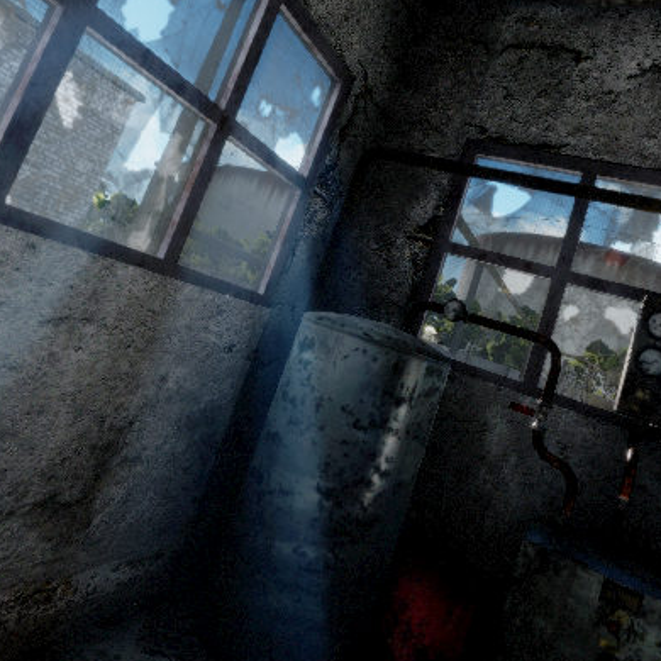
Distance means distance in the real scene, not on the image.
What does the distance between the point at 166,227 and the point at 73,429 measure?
1455mm

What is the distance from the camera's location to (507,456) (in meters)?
5.17

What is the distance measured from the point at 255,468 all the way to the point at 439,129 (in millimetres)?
4025

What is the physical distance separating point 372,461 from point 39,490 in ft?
7.26

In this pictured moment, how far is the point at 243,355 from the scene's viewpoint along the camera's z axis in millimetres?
5197

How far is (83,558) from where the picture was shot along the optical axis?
14.3 feet

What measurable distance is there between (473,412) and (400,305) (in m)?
1.33

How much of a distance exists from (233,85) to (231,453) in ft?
11.1

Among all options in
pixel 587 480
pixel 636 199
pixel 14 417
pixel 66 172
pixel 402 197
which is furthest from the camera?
pixel 66 172

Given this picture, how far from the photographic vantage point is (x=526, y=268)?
17.5ft

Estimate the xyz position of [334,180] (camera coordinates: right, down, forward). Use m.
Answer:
(0.06, -1.59, 5.56)

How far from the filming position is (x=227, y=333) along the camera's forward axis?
4.90 meters

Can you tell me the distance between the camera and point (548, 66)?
17.7ft

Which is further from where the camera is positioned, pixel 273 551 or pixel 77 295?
pixel 273 551

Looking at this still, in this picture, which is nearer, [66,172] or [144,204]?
[144,204]

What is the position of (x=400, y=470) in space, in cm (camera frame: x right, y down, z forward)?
(60, 111, 459)

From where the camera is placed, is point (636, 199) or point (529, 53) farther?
point (529, 53)

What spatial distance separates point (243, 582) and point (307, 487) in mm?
862

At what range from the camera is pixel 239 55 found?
13.2 feet

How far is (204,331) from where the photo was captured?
15.2ft

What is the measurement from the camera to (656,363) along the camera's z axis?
4.32 meters

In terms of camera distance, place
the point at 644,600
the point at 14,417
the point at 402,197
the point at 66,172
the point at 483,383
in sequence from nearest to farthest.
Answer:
the point at 14,417 → the point at 644,600 → the point at 483,383 → the point at 402,197 → the point at 66,172

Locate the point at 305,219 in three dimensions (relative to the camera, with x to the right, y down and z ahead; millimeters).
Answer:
(-224, -1117, 5342)
